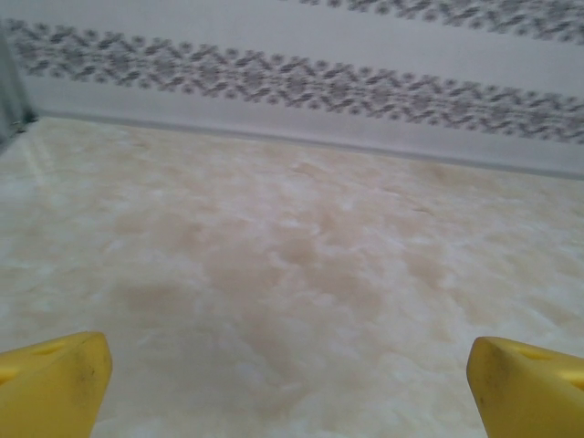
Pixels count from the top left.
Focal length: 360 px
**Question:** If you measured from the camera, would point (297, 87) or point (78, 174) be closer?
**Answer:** point (78, 174)

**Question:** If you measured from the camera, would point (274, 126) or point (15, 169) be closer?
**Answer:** point (15, 169)

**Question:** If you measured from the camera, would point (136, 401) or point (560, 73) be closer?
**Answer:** point (136, 401)

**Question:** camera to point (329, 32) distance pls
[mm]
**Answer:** 451

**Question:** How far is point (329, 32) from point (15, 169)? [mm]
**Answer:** 407

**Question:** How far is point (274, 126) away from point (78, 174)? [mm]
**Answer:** 269

